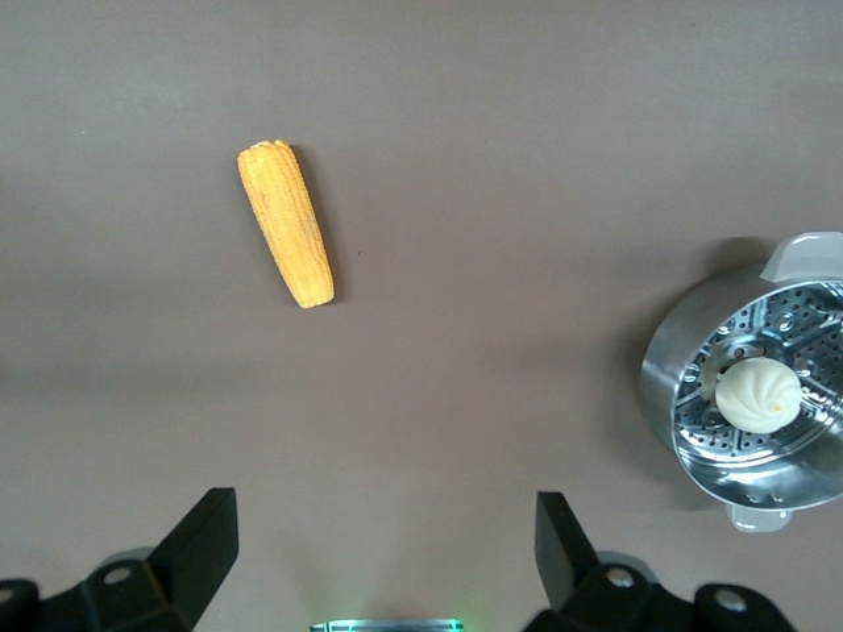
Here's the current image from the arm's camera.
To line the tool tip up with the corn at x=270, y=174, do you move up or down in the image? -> Up
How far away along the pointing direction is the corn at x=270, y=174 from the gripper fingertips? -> About 296 millimetres
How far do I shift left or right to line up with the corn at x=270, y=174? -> 120 millimetres to the left
